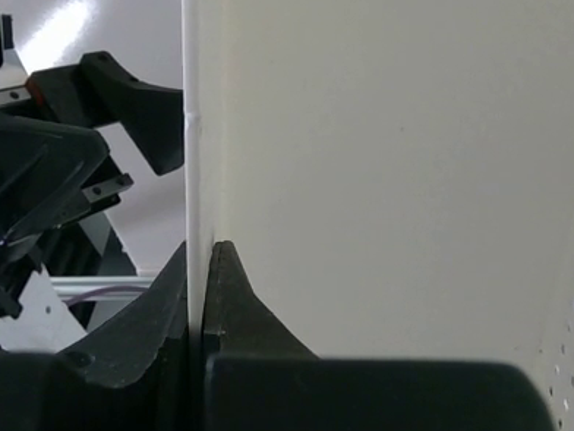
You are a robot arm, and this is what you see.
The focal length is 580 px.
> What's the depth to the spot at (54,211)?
I'd estimate 287 mm.
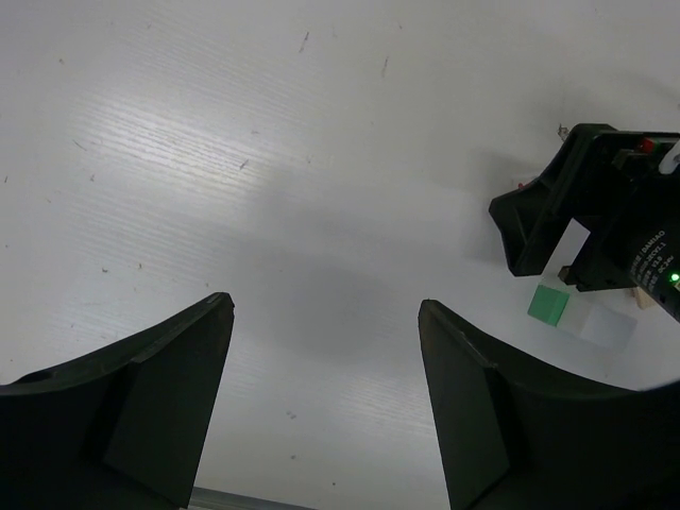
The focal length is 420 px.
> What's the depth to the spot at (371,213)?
I'd estimate 341 mm.
